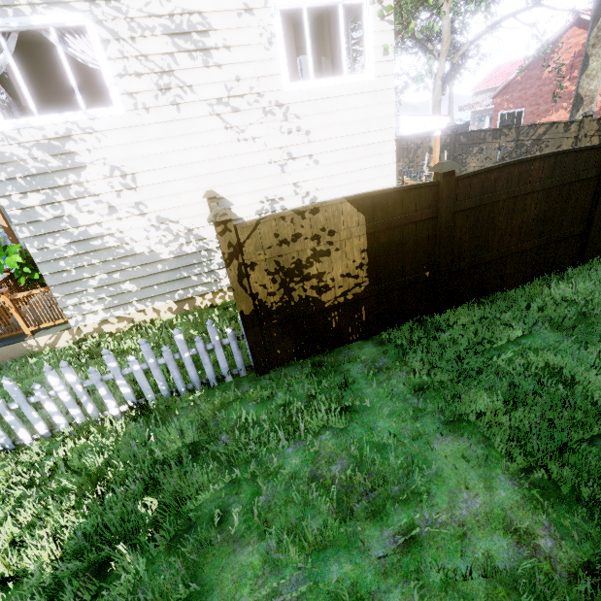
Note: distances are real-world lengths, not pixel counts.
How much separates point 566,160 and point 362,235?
3.81 meters

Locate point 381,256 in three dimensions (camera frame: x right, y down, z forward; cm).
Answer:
(124, -67, 479)

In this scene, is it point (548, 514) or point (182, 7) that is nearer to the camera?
point (548, 514)

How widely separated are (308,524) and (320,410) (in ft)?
4.20

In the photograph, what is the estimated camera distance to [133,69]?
5.37 meters

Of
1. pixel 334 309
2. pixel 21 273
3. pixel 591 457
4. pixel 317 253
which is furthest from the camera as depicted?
pixel 21 273

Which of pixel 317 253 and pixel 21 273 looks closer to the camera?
pixel 317 253

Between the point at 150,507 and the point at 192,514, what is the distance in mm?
535

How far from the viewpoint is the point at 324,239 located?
4377mm

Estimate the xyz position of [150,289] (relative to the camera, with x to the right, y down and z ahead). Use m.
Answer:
(-3.33, -0.24, 6.90)

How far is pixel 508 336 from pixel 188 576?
4921 mm

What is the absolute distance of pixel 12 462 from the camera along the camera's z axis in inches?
160

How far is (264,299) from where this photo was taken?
447 centimetres

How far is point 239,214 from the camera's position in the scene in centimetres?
685

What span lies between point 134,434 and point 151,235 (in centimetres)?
399

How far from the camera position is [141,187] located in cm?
609

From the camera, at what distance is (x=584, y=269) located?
6288mm

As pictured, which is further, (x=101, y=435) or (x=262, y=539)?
(x=101, y=435)

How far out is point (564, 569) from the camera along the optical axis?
2.34 meters

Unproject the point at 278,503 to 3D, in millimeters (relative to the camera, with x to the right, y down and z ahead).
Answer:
(-224, 2029, 3097)

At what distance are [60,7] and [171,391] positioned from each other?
6.20 meters

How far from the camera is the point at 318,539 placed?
267cm

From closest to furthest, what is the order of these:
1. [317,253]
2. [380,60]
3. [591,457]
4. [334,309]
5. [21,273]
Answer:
[591,457]
[317,253]
[334,309]
[380,60]
[21,273]
